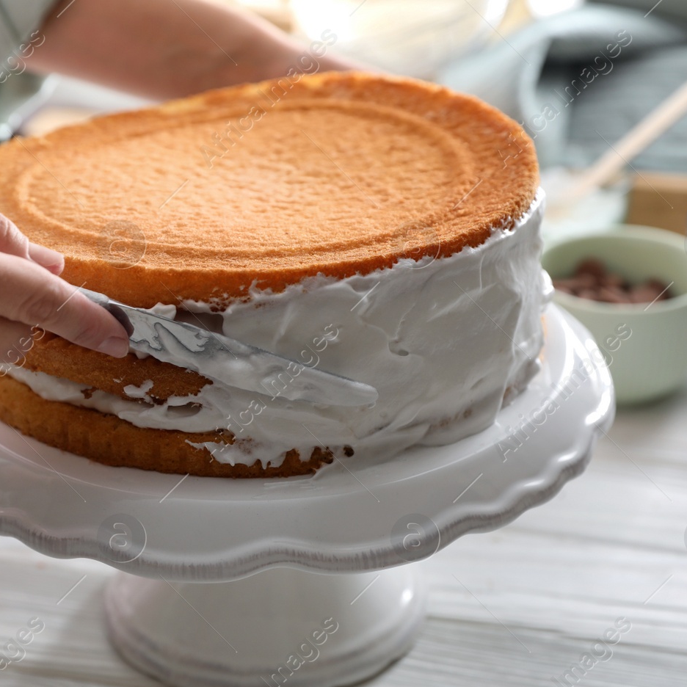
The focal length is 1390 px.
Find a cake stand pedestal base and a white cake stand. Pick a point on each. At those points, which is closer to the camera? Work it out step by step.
Cake stand pedestal base: at (266, 630), depth ~ 59.9 cm
White cake stand: at (262, 534), depth ~ 51.5 cm
Depths: 51.5 < 59.9
Closer to the camera: white cake stand
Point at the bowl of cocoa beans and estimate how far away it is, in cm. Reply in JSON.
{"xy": [636, 303], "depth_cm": 78.2}
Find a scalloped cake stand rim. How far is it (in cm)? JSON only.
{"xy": [321, 493], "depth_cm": 52.9}
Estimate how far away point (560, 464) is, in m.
0.55
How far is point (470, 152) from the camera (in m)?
0.60
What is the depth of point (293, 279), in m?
0.51
